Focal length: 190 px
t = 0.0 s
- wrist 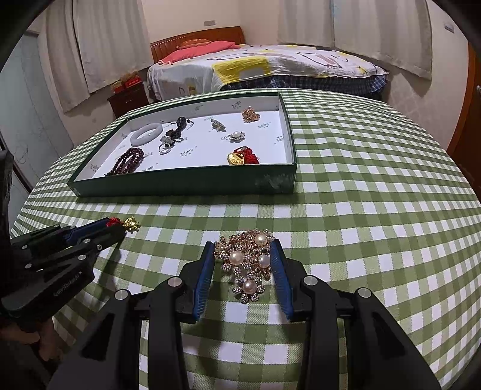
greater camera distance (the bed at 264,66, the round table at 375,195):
The bed.
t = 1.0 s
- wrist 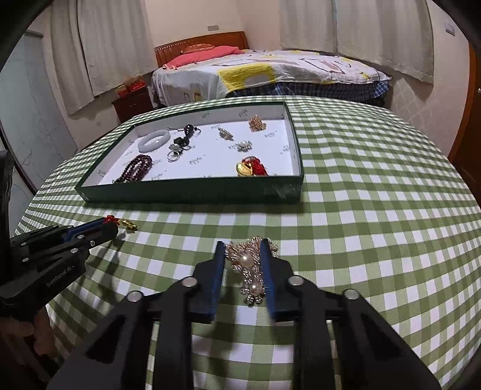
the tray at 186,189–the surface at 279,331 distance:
15.1 cm.
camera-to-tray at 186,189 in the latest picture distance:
17.8 cm.
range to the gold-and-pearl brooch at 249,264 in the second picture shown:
12.7 cm.
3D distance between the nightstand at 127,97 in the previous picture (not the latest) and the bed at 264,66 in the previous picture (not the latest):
189.8 cm.
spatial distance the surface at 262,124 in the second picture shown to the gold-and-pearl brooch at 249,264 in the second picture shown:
24.1 cm.
